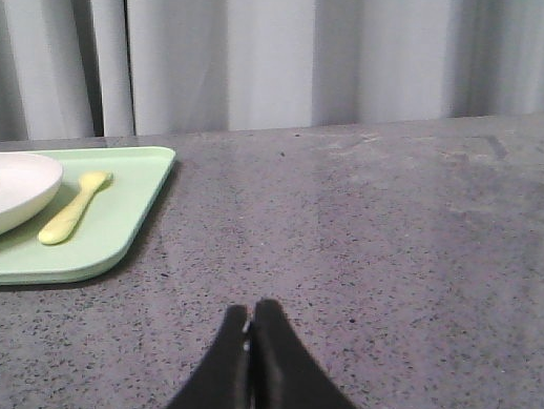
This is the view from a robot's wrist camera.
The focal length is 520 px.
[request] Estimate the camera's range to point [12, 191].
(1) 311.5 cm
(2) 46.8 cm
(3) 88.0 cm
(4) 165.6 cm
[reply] 2
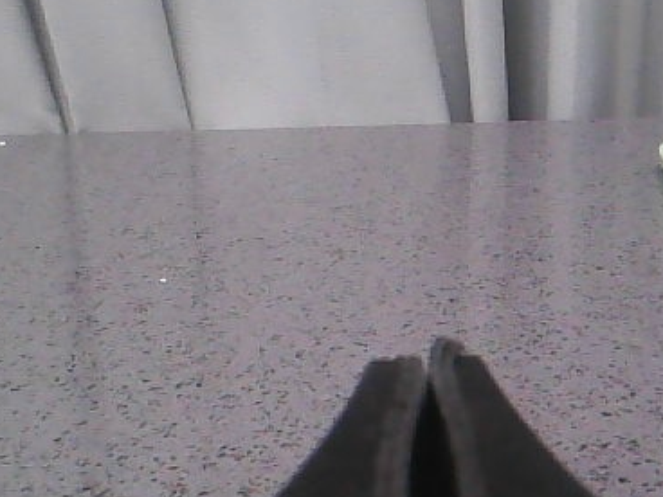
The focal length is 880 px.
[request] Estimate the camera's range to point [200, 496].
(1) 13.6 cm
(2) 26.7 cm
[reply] 2
